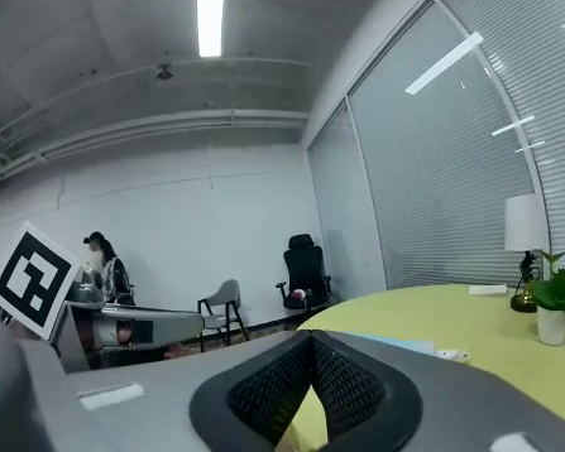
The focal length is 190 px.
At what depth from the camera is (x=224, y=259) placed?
2.400 metres

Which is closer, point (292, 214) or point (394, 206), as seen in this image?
point (394, 206)

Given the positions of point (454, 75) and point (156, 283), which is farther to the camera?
point (156, 283)

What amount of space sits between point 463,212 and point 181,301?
284.7 centimetres

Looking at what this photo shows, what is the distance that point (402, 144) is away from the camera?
1029 mm

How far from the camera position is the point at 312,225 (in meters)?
2.604

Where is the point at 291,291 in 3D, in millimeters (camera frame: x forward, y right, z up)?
(2345, 100, -826)

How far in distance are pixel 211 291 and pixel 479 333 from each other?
2517 mm

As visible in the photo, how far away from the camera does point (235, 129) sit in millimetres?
2686

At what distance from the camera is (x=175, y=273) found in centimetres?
227.1

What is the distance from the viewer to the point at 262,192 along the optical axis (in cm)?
258.8

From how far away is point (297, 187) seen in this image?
266.2cm

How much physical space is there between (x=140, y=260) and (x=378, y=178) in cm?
282.4

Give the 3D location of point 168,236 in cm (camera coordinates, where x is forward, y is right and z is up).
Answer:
(232.5, -146.2, -13.0)

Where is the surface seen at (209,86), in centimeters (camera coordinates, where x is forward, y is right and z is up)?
(228.7, -106.6, 191.3)

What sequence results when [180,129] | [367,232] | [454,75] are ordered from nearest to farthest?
[454,75]
[367,232]
[180,129]

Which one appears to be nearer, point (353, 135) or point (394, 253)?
point (394, 253)

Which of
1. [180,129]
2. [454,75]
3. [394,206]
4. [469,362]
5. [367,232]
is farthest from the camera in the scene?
[180,129]

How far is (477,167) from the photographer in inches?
23.48

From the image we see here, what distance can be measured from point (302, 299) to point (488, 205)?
1.857 m

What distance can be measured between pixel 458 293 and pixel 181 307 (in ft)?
8.885

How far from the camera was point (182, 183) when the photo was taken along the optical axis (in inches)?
96.32

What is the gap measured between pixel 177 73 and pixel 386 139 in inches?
96.98
